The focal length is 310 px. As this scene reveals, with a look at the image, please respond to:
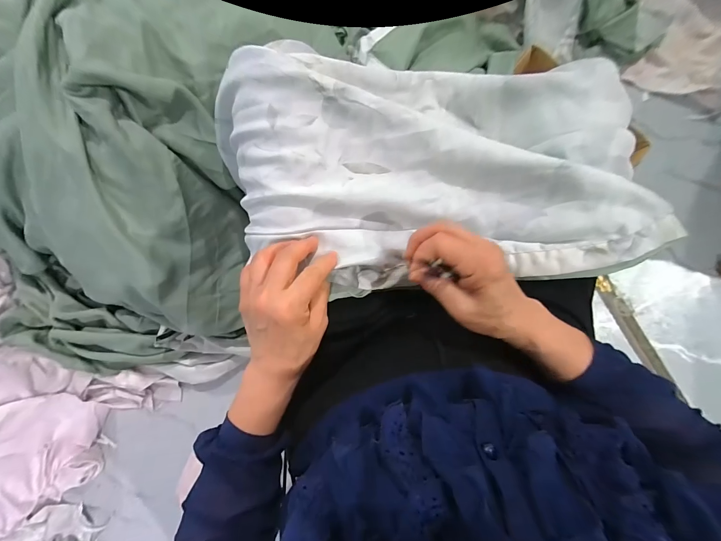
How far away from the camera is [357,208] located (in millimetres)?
336

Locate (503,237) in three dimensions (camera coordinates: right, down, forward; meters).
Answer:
(0.164, -0.038, 0.356)

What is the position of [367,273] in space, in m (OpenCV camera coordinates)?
(0.008, 0.003, 0.341)

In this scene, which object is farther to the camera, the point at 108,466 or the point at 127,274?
the point at 108,466

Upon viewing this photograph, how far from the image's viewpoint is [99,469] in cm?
92.1

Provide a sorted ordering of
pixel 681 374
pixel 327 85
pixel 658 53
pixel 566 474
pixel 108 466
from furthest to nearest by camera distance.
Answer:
pixel 108 466, pixel 681 374, pixel 658 53, pixel 327 85, pixel 566 474

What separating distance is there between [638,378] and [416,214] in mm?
260

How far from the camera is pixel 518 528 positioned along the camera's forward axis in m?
0.166

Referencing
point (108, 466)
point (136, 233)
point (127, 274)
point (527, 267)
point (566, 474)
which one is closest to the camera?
point (566, 474)

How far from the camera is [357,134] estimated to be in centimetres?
33.8

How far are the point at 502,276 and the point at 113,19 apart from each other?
2.051 ft

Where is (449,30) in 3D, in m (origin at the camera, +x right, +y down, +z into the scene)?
(0.194, -0.523, 0.679)

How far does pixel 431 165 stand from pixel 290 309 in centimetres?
21.9

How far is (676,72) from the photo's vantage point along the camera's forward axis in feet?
2.487

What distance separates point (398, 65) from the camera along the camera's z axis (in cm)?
60.8

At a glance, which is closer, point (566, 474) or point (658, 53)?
point (566, 474)

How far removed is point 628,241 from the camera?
0.322m

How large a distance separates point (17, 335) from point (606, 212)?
4.013 ft

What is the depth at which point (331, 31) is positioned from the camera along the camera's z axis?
0.642 metres

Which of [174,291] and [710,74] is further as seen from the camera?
[710,74]

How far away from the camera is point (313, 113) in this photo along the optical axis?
321mm

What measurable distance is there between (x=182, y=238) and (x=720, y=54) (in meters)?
1.281

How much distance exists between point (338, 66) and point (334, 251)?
20.0 centimetres
